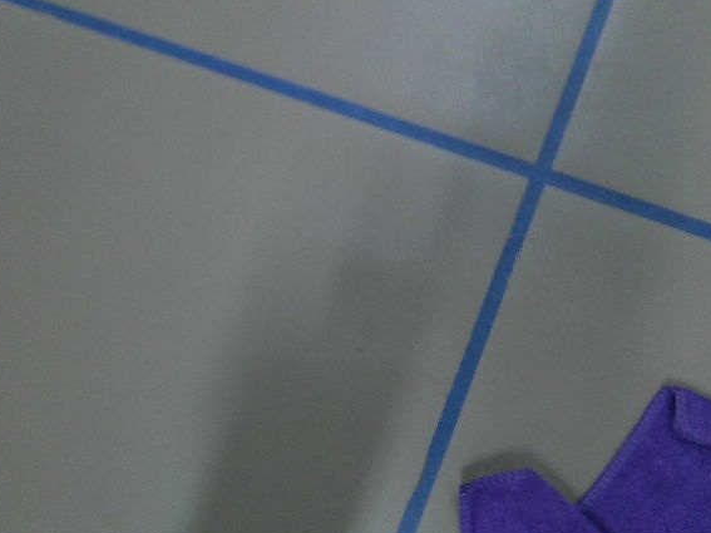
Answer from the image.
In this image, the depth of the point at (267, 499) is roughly 361 millimetres.
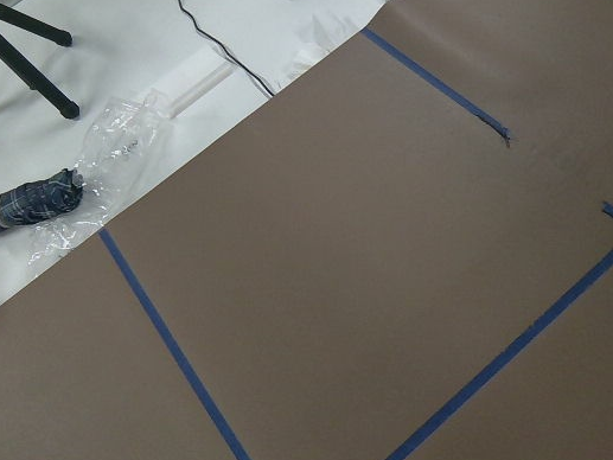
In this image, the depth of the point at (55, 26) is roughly 1029 millimetres.
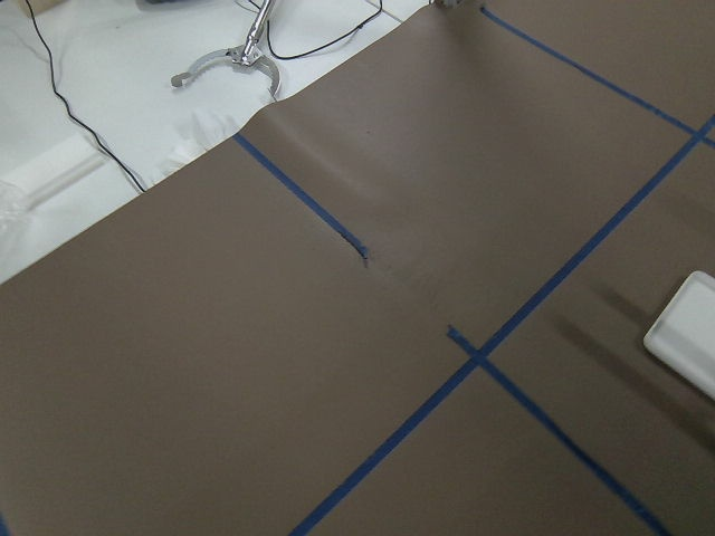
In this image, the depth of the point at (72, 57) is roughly 895 millimetres.
